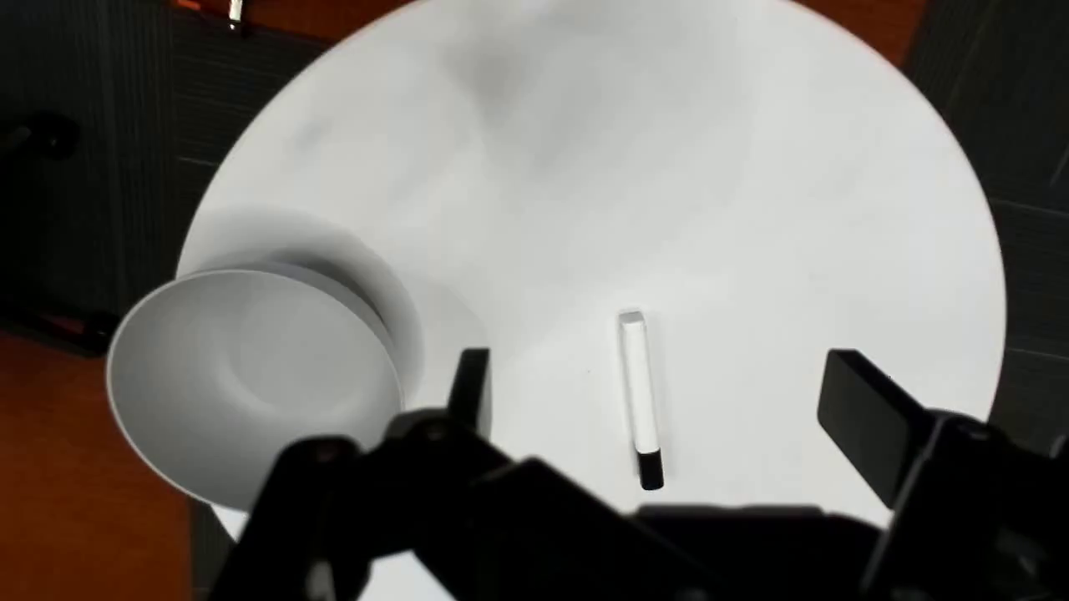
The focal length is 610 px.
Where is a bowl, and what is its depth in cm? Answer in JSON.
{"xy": [259, 376], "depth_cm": 42.7}
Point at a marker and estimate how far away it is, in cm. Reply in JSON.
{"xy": [640, 392], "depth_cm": 43.1}
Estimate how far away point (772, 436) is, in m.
0.461
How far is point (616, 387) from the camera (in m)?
0.442
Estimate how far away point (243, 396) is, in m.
0.429
